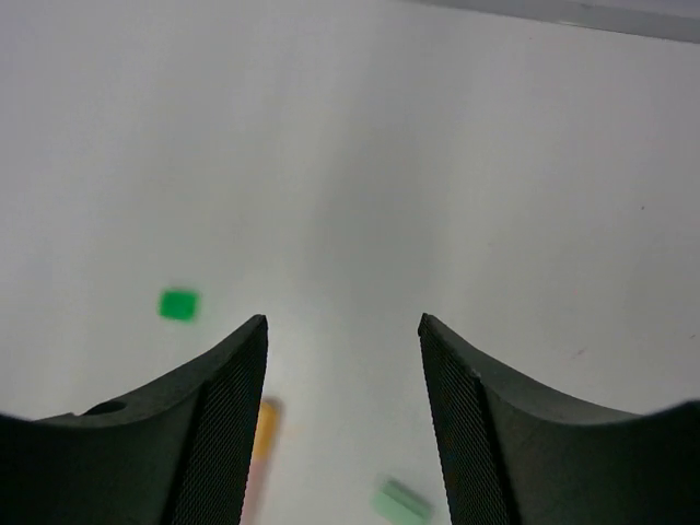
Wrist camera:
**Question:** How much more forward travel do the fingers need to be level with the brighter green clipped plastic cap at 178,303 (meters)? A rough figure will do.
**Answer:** 0.15 m.

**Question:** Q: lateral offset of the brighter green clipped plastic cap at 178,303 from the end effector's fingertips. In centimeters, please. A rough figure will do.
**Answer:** 15 cm left.

